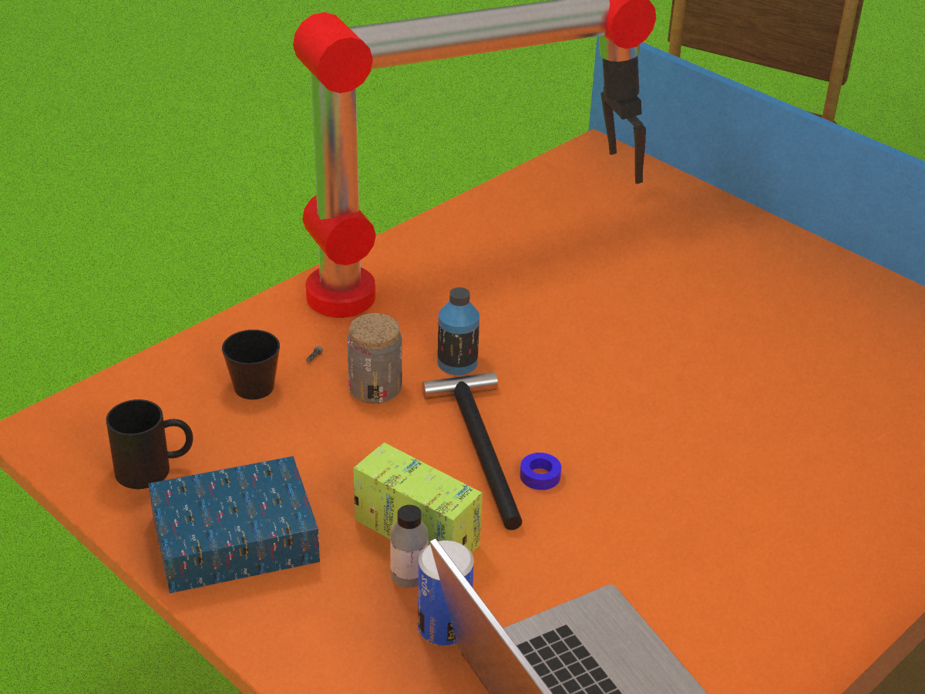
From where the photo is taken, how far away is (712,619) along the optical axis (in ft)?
5.927

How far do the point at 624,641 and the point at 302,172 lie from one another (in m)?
2.382

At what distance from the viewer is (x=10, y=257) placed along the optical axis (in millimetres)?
3534

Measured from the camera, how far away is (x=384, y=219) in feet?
12.201

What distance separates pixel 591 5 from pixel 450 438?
0.718m

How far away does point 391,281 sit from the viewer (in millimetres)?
2382

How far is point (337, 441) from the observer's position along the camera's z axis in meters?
2.057

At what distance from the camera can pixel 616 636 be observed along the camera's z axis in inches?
69.45

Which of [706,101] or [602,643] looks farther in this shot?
[706,101]

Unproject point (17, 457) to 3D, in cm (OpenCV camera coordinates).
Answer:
(-62.3, 15.5, 201.1)

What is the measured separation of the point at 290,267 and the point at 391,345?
4.943 feet

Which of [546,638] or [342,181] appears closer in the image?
[546,638]

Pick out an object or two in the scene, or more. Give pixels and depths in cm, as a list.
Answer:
- hammer [479,436]: 203.7 cm

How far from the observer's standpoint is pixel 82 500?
1946 mm

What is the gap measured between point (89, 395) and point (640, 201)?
105.4 centimetres

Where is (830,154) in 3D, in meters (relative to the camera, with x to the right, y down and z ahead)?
(0.624, -0.326, 2.439)

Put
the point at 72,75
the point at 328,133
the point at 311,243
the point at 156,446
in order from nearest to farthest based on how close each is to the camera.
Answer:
1. the point at 156,446
2. the point at 328,133
3. the point at 311,243
4. the point at 72,75

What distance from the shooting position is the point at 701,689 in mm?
1702
